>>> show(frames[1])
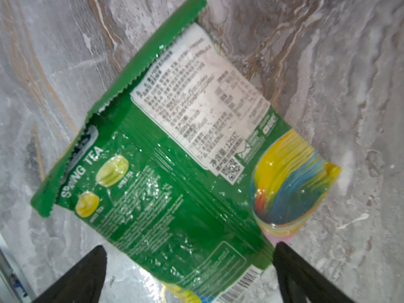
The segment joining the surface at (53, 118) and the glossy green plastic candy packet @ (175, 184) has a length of 8.9 cm.
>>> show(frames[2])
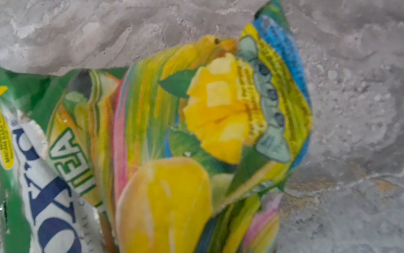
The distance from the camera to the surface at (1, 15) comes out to 13.1 cm.
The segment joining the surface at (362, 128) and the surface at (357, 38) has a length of 3.7 cm.
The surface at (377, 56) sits 12.3 cm from the camera.
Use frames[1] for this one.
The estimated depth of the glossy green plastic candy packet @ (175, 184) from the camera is 9.0 cm.
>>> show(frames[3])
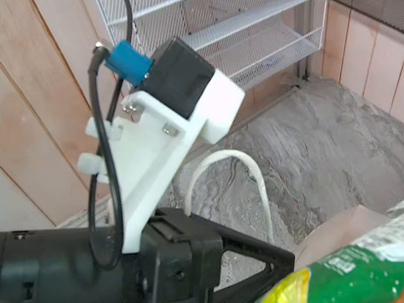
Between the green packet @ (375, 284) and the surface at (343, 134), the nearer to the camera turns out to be the green packet @ (375, 284).
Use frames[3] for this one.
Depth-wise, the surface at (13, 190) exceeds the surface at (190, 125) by 43.7 cm.
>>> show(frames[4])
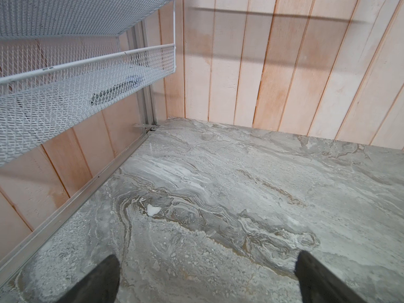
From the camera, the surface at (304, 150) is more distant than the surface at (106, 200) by 12.2 cm.
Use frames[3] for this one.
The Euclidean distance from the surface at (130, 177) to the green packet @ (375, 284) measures 11.6 cm.
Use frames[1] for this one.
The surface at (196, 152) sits 9.3 cm from the camera.
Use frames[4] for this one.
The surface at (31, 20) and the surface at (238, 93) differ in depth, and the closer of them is the surface at (31, 20).
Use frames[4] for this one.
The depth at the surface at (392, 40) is 33.5 cm.
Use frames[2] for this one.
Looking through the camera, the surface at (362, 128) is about 12.0 cm away.
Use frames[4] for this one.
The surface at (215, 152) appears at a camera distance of 38.0 cm.
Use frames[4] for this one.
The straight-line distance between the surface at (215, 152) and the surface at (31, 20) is 30.9 cm.
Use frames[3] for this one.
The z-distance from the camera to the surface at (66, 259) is 15.1 cm.
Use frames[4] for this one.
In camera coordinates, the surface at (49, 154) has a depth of 29.2 cm.
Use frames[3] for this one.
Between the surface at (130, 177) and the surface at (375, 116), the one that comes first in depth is the surface at (130, 177).
